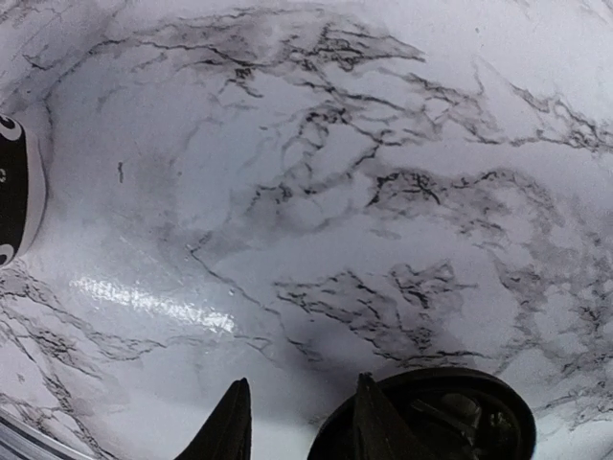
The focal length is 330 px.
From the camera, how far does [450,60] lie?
0.349 feet

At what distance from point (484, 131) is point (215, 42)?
0.106 metres

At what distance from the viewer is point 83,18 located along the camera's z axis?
0.107 metres

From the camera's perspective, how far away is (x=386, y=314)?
114mm

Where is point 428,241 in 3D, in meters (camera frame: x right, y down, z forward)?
(0.046, 0.005, 0.112)

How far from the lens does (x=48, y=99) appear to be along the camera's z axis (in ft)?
0.360

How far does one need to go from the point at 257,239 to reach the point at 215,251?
0.052 feet

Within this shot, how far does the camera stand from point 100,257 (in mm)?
114

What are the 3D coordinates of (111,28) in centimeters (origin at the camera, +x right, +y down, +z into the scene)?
(-7.9, -8.4, 10.7)

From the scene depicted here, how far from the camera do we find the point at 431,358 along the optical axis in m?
0.115

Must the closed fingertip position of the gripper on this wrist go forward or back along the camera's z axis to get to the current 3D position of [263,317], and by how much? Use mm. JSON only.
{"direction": "forward", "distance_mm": 21}

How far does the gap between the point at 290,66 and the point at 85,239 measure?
0.338 ft

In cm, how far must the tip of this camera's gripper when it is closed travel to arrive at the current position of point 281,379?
2.5

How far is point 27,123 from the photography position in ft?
0.363

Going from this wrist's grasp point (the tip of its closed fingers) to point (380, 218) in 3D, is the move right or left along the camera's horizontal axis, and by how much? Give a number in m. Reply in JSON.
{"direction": "right", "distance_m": 0.027}

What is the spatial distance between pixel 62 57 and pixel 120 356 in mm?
134

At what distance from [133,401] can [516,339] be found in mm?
167

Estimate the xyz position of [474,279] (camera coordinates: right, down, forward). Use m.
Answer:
(0.067, 0.020, 0.112)

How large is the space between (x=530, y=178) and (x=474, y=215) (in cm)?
3.1

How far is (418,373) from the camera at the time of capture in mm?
110

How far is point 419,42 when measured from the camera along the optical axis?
106 millimetres

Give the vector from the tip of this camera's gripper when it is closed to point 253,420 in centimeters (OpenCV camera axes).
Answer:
(-2.0, 2.6, 2.4)
